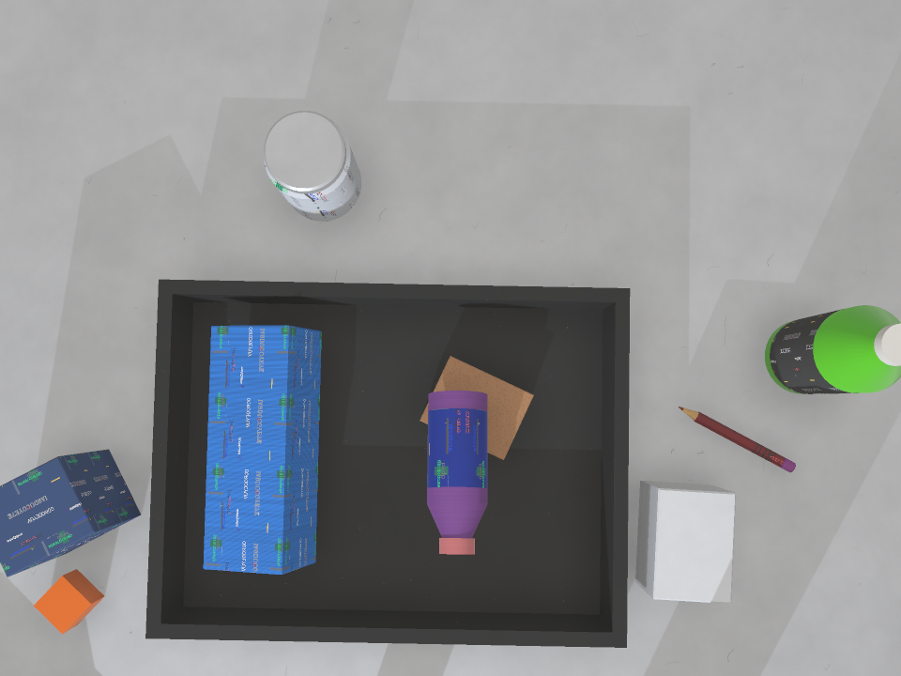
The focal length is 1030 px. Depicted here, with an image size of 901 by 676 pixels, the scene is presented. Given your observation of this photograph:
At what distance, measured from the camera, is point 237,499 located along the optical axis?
0.862m

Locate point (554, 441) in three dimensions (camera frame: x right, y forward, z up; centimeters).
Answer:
(9.4, 93.8, -9.4)

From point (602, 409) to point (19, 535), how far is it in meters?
0.502

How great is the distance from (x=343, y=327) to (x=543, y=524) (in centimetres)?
25.5

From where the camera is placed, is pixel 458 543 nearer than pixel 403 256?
Yes

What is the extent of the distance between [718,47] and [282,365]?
50.0 cm

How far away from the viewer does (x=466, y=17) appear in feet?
3.166

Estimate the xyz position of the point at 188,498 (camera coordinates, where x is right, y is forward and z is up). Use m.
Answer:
(-0.238, 0.935, -0.145)

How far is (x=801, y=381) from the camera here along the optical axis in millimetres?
874

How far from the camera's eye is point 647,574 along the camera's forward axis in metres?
0.881

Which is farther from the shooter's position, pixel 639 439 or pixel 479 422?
pixel 639 439

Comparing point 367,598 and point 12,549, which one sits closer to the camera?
point 12,549

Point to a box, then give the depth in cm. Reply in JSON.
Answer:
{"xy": [262, 449], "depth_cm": 85.9}

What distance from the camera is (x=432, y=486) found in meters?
0.859

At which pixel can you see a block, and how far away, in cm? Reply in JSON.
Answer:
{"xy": [685, 542], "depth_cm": 85.2}

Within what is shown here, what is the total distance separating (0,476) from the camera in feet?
3.080

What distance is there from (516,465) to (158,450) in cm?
31.5

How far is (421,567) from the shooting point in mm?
931

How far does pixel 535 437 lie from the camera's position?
3.078ft
